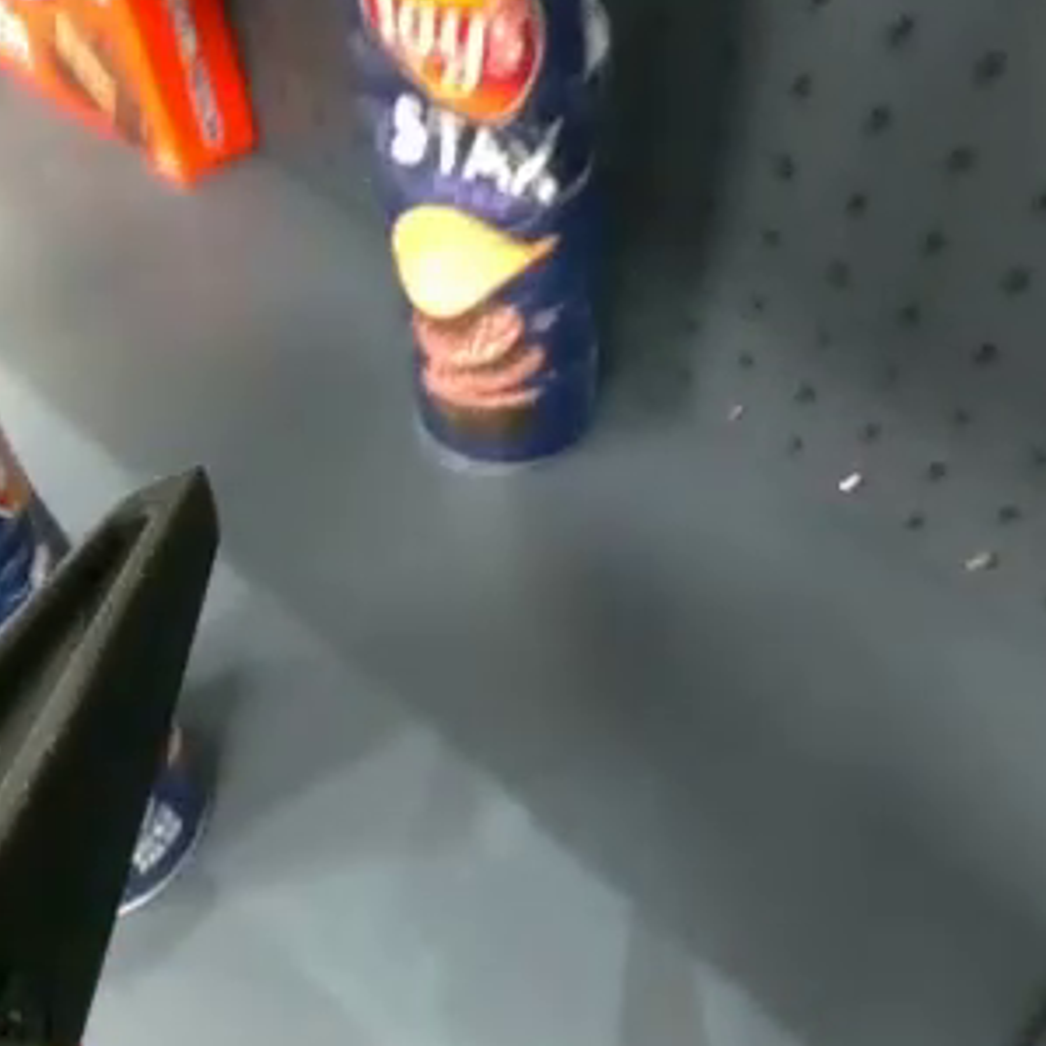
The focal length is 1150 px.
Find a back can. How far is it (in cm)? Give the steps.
Position in the image: (484, 197)
Edges: (386, 195), (595, 172)
Size in the image = √((595 - 386)² + (195 - 172)²) = 210 px
Actual size ≈ 5.9 cm
Depth = focal length × actual size / size in the image = 1150 × 5.9 / 210 = 32.3 cm
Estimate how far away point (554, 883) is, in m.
0.33
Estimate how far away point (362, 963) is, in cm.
31.6
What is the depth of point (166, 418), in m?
0.43
